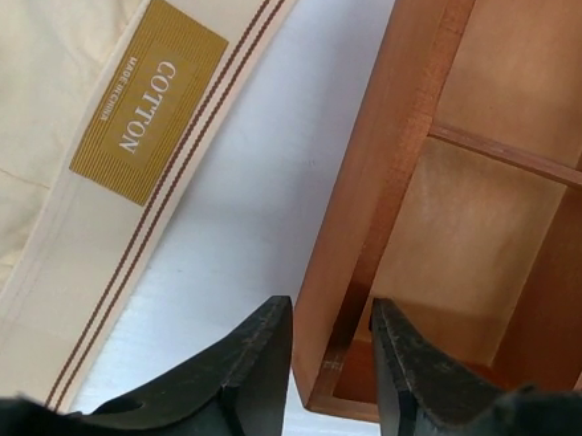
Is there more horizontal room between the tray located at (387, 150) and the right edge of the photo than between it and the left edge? no
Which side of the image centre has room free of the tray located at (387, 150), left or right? left
